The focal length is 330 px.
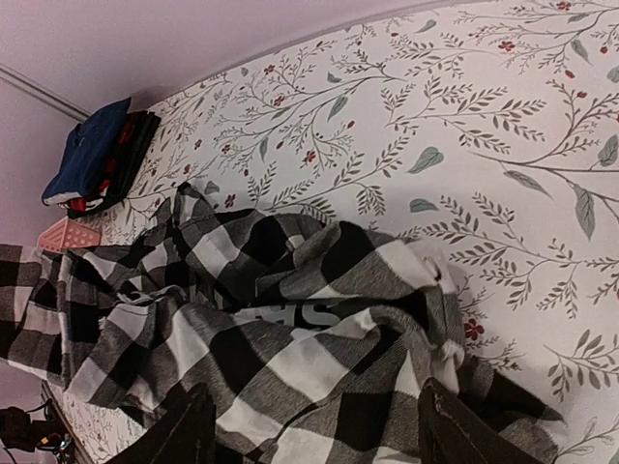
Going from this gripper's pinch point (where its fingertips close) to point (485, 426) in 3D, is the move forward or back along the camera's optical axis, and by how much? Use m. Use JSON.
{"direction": "back", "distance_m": 0.032}

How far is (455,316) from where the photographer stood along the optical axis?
17.6cm

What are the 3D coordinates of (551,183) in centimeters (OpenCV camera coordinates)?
(16.9, -3.3, 18.8)

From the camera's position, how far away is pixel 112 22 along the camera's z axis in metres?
0.40

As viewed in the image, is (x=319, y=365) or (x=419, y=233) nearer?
(x=319, y=365)

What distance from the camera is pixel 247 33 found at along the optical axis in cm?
42.1

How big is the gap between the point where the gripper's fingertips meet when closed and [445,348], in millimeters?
107

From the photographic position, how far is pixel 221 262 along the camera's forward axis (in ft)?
0.91

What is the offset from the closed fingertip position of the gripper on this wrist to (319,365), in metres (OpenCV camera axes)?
(0.003, 0.022, 0.077)

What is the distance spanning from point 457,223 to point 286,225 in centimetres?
13.7

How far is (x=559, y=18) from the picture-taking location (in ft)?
0.68

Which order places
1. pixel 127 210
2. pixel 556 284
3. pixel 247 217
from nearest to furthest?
pixel 556 284 < pixel 247 217 < pixel 127 210

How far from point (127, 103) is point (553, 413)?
74.0cm

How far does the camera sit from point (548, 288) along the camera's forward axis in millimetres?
172

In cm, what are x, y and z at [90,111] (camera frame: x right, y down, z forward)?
(-59.4, -31.9, 71.0)

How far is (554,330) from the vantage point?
16.2cm

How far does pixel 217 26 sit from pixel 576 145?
1.552ft

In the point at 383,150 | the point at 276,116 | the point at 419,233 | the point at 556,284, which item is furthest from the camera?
the point at 276,116

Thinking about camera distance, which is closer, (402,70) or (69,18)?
(402,70)

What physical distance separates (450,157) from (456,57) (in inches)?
4.35

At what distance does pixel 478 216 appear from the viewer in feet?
0.70

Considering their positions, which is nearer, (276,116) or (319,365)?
(319,365)

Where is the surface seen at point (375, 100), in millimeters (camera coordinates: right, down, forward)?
(62, -124, 294)

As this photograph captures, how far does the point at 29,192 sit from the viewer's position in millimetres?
624

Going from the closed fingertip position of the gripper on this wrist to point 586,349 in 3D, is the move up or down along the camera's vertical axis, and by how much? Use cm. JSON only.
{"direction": "down", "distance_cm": 2.2}

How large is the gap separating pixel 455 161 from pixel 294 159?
0.16m

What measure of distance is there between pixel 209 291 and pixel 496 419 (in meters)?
0.25
